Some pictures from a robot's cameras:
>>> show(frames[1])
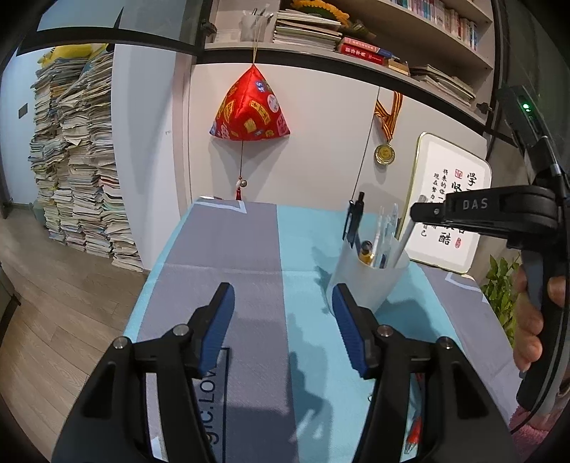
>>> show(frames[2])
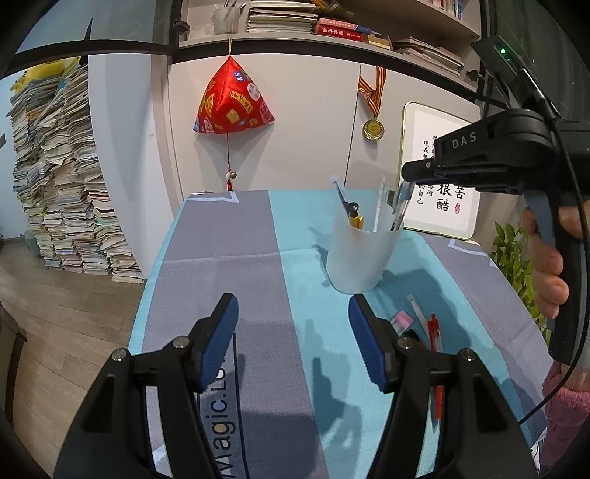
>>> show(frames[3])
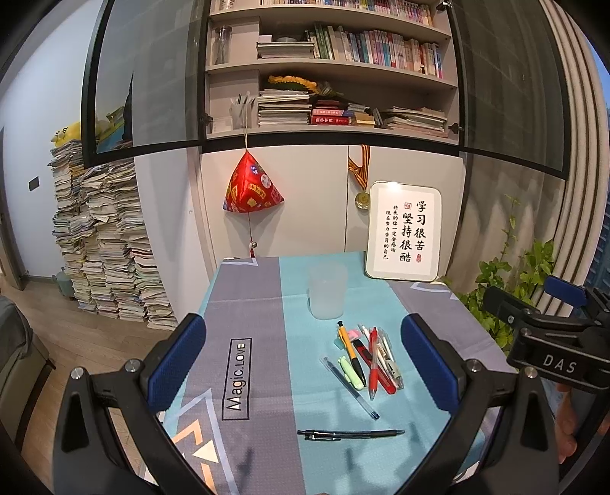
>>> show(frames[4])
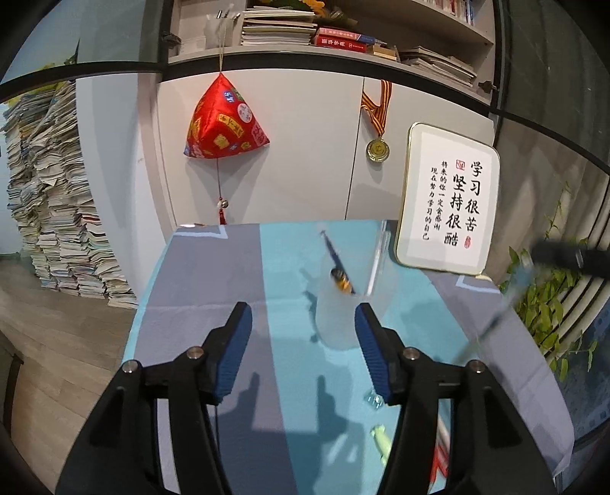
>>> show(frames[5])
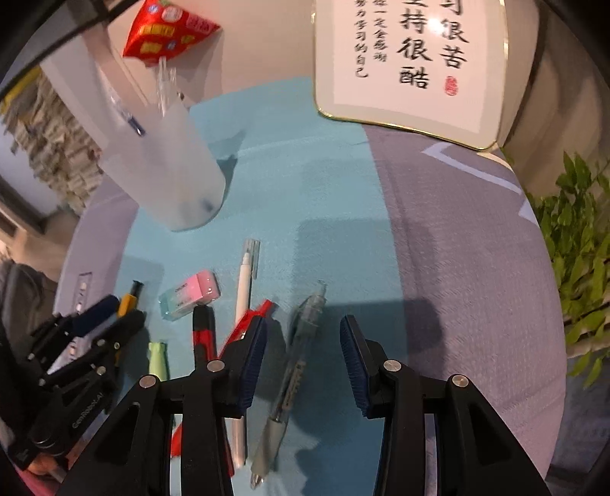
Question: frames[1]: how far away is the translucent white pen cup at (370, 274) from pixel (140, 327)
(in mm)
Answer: 251

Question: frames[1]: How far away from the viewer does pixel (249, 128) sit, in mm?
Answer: 423

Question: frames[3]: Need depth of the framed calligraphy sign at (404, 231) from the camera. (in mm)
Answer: 539

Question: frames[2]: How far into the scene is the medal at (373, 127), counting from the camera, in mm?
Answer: 569

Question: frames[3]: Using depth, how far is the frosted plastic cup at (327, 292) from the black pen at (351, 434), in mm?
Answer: 243

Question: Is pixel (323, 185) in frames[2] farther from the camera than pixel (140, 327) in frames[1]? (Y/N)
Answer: Y

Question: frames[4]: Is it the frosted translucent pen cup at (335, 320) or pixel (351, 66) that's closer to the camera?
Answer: frosted translucent pen cup at (335, 320)

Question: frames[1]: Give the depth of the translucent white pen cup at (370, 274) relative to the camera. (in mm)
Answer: 193

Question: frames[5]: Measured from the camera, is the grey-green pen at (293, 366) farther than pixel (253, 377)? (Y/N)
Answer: Y

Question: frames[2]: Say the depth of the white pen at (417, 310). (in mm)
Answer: 240

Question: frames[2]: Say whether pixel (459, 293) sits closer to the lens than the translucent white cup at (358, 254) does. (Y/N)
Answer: N

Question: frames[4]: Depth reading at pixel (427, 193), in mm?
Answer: 330

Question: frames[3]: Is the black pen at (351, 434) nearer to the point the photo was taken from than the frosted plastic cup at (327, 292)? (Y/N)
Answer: Y

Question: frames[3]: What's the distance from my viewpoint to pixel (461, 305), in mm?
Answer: 436

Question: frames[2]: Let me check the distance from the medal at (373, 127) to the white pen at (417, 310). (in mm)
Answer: 532

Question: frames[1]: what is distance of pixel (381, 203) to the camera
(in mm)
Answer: 683

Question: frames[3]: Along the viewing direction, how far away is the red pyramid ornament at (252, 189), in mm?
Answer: 649

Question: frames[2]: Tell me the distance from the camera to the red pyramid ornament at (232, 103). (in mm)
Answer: 380

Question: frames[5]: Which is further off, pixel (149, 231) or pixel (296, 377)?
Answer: pixel (149, 231)

